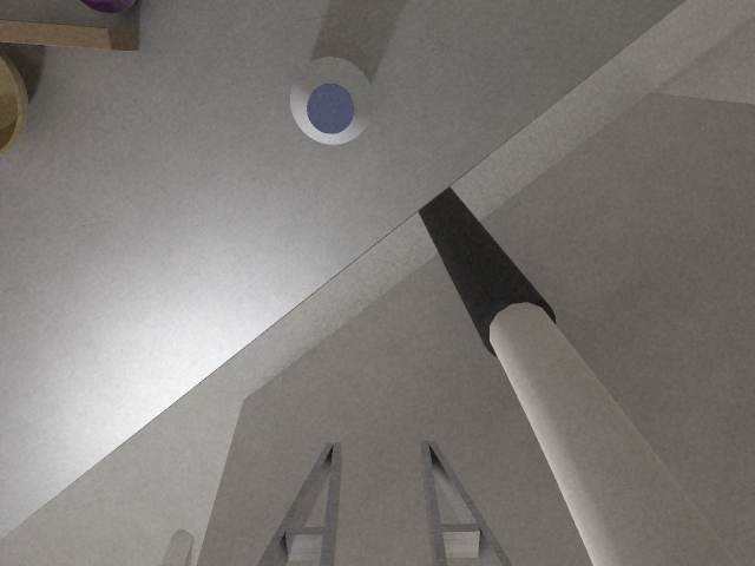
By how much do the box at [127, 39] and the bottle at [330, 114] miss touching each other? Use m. 0.153 metres
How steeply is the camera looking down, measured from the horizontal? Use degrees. 66°
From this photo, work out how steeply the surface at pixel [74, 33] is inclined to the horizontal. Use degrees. 0°
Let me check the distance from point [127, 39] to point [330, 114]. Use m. 0.253 metres
